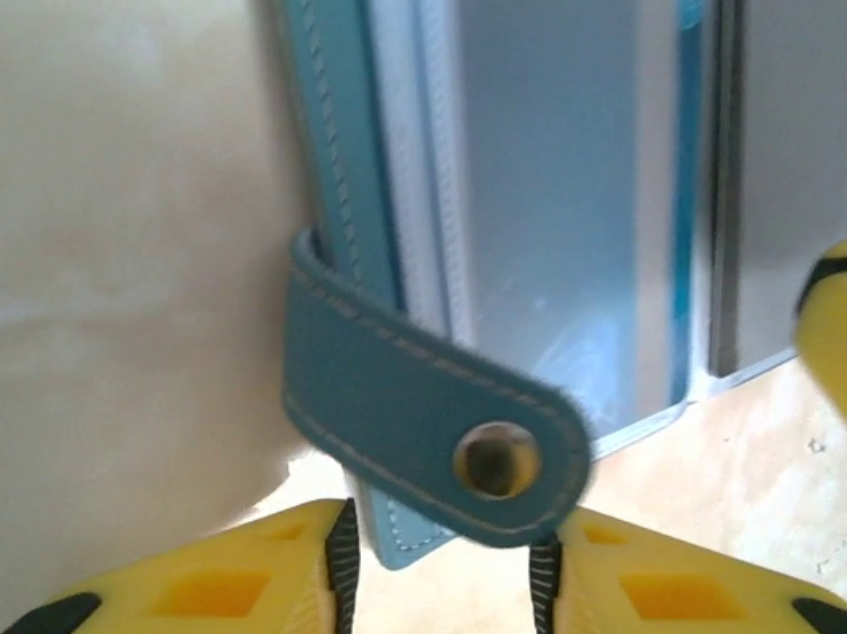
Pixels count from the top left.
**Question:** Which way must you shift to be aligned with the card holder located at (582, 131): left or right?
**Answer:** right

**Question:** Range to the card holder located at (582, 131) (cm)?
**Answer:** 10.9

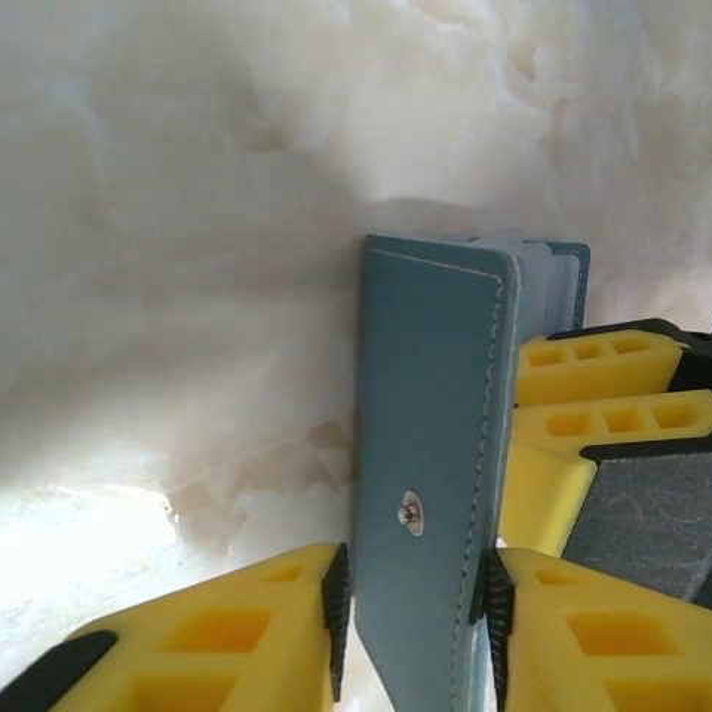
**Question:** Range to the teal case located at (439, 300) (cm)?
**Answer:** 10.8

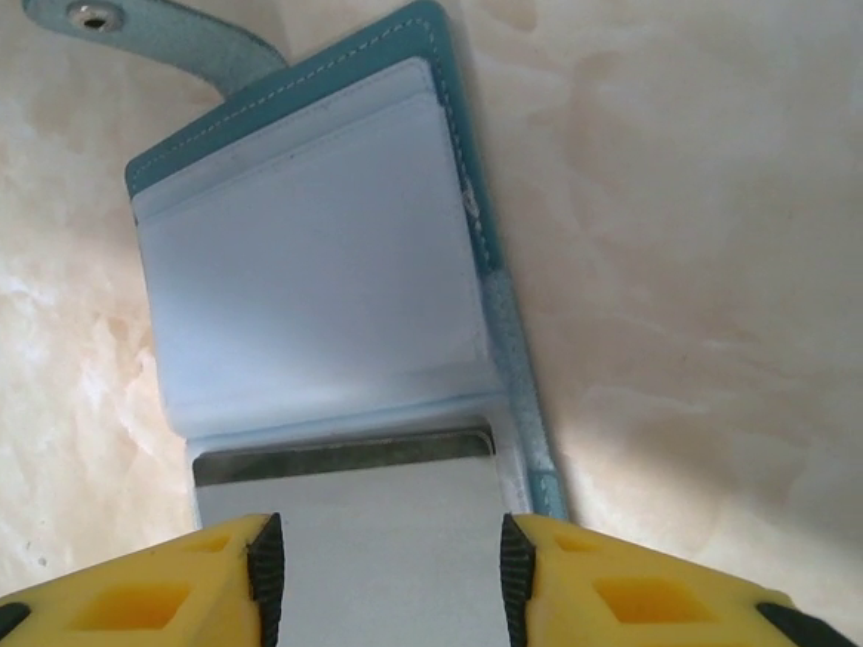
**Question:** Range to the strap located at (138, 17) (cm)?
**Answer:** 14.5

